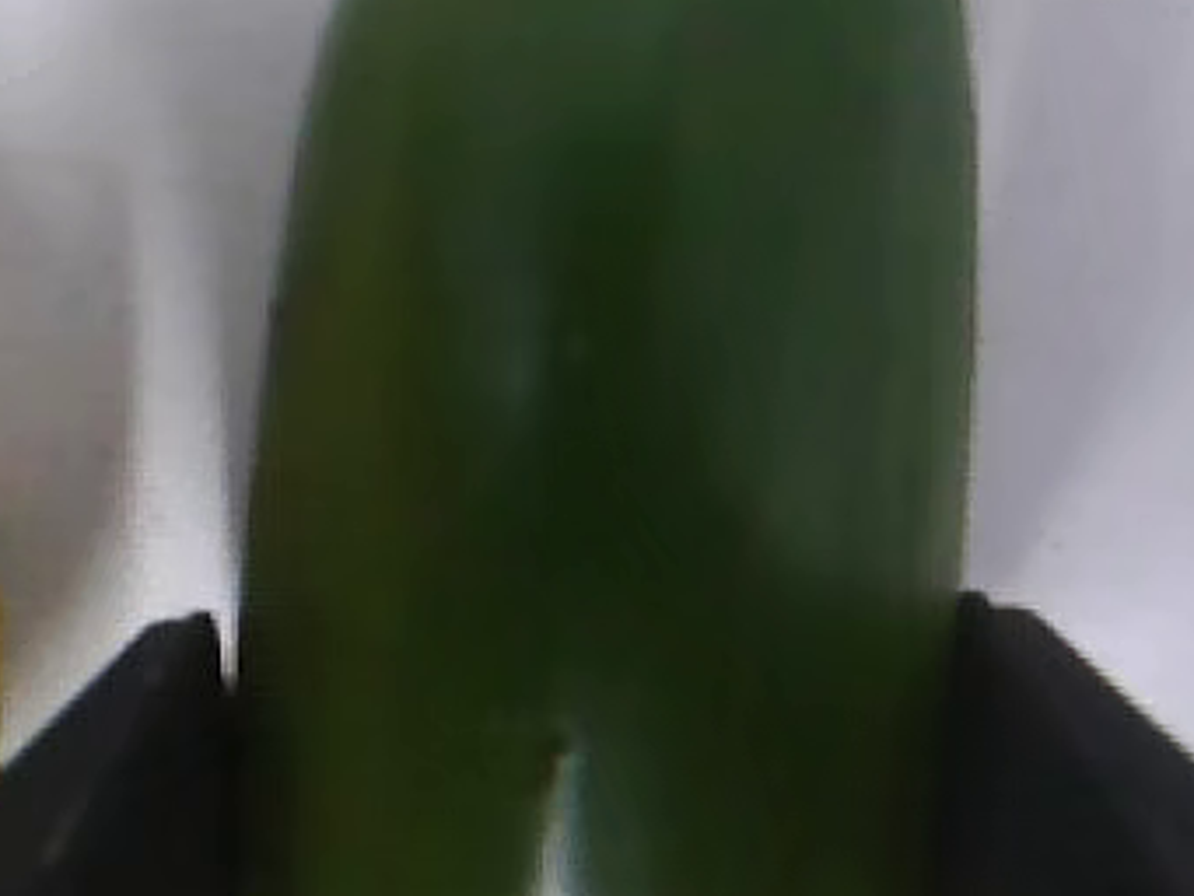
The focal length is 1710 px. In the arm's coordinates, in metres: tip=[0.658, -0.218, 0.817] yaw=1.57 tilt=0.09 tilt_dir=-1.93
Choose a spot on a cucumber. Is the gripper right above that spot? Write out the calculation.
Cucumber: pixel (611, 470)
Where the gripper would land: (582, 712)
Error right in the image: about 0.003 m
Error up in the image: about 0.028 m
Image right, in the arm's axes = (cos(yaw), sin(yaw)) = (cos(1.57), sin(1.57)) = (0.001, 1.000)
Image up, in the arm's axes = (-sin(yaw), cos(yaw)) = (-1.000, 0.001)
Move = error right * image right + error up * image up = 0.003 * (0.001, 1.000) + 0.028 * (-1.000, 0.001) = (-0.028, 0.003) m
Goal = tip + move = (0.658, -0.218) + (-0.028, 0.003) = (0.630, -0.215) m
Length of the move = sqrt((-0.028)^2 + 0.003^2) = 0.028 m
Lined up (within 0.02 m)? 0.028 >= 0.02, so no
